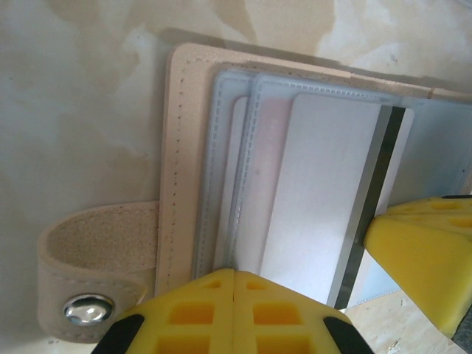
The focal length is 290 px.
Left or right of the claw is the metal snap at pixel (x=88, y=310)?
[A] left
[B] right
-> A
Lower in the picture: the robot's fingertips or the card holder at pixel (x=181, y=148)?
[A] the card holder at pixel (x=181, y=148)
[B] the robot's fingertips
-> B
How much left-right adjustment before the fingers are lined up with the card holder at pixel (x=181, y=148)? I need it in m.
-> left: 0.014 m
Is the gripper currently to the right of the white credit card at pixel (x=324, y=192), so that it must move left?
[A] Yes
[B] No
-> B
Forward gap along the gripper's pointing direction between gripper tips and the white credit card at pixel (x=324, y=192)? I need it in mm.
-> 17 mm
